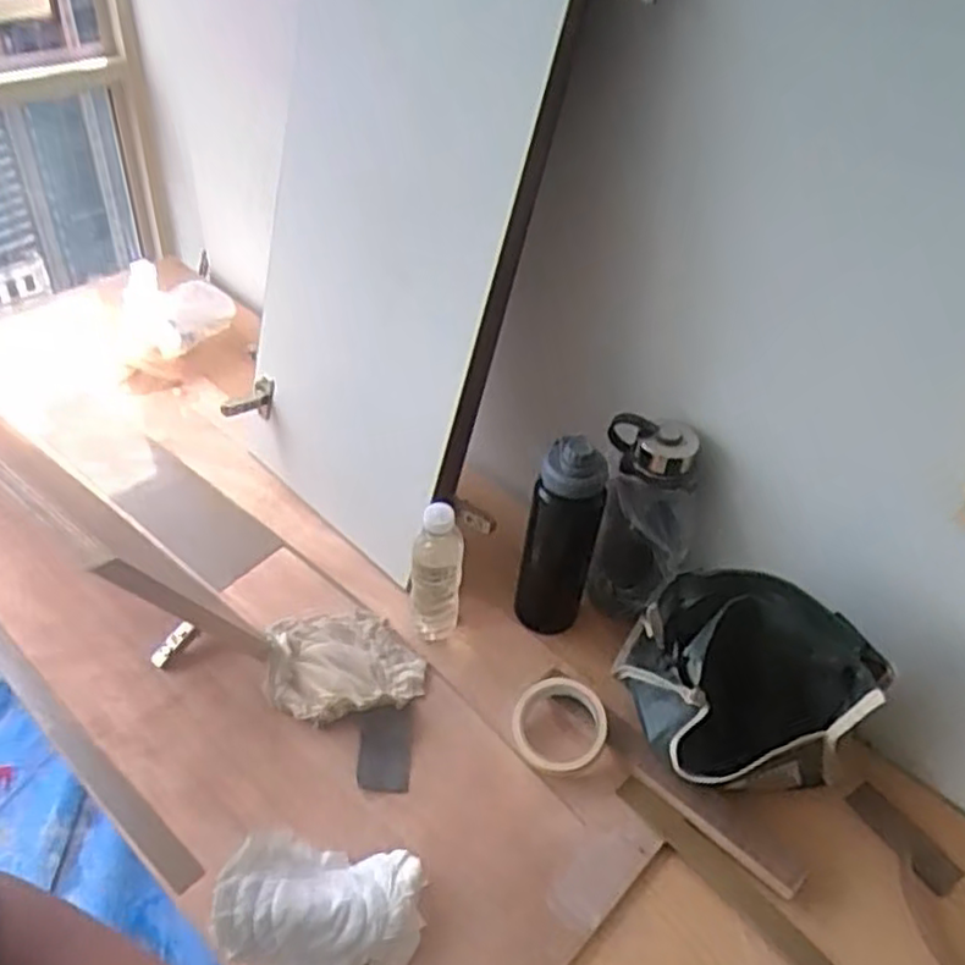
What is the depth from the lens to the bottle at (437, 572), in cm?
93.2
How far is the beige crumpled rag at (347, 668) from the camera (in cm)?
92.5
